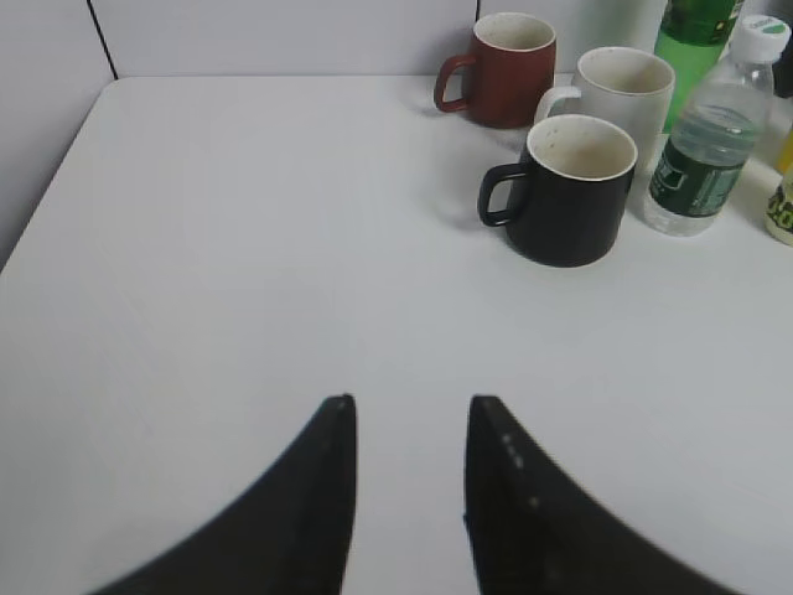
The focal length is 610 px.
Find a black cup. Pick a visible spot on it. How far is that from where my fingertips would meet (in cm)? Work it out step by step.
Where the fingertips would meet: at (408, 437), depth ≈ 12.0 cm
Black cup: at (573, 190), depth ≈ 43.1 cm
Forward = object depth - fingertip depth = 43.1 - 12.0 = 31.1 cm
Right of the fingertips ≈ 12.2 cm
Down from the fingertips ≈ -9.2 cm
Straight-line distance = √(forward² + right² + down²) = √(31.1² + 12.2² + (-9.2)²) = 34.7 cm
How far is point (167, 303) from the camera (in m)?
0.45
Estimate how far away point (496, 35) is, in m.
0.61
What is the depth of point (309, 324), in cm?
44.1
